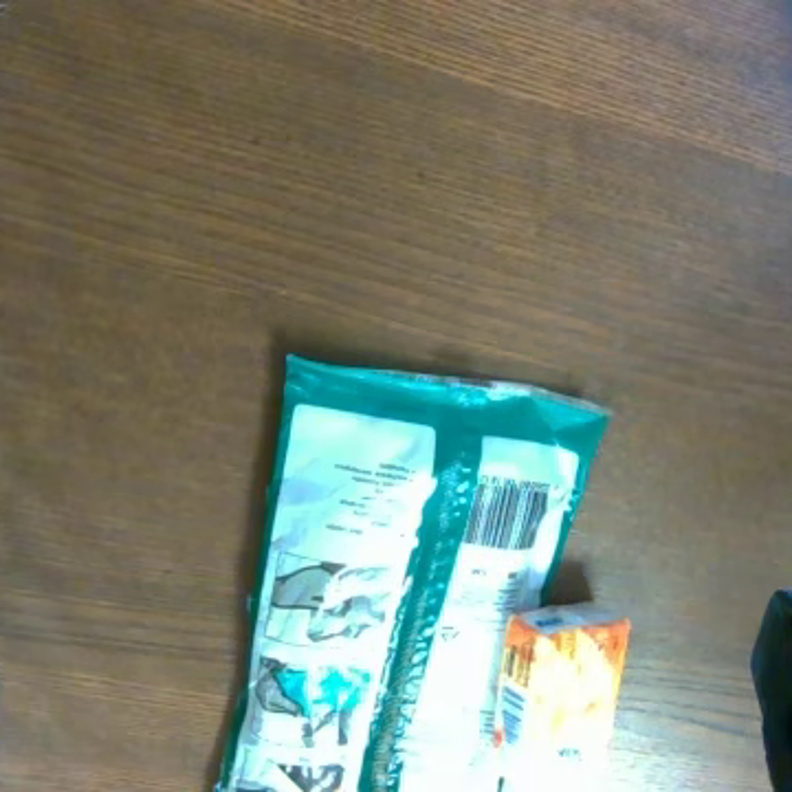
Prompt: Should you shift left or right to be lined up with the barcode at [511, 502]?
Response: right

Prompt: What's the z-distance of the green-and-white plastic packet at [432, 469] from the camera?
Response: 29.7cm

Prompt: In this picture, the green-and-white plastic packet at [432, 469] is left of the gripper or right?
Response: right

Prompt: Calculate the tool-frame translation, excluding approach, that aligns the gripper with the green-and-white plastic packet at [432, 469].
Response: 3.0cm to the right / 8.5cm down

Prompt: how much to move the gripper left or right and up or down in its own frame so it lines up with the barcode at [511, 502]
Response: 6.5cm to the right / 10.3cm down

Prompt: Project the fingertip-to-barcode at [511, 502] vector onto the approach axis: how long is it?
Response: 18.6cm

